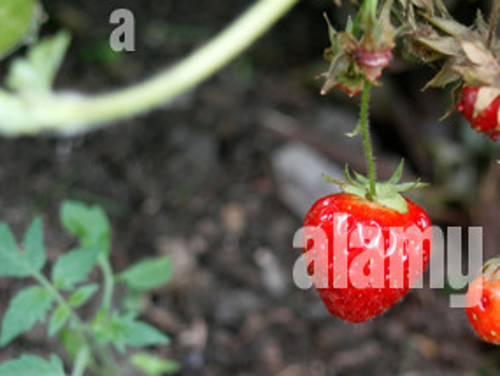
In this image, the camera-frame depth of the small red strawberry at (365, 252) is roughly twenty-seven centimetres.
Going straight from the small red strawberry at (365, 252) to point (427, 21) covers five centimetres.
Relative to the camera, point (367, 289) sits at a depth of twenty-seven centimetres.
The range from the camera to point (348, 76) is twenty-five centimetres.
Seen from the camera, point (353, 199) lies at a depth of twenty-seven centimetres.
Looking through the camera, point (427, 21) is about twenty-six centimetres away.
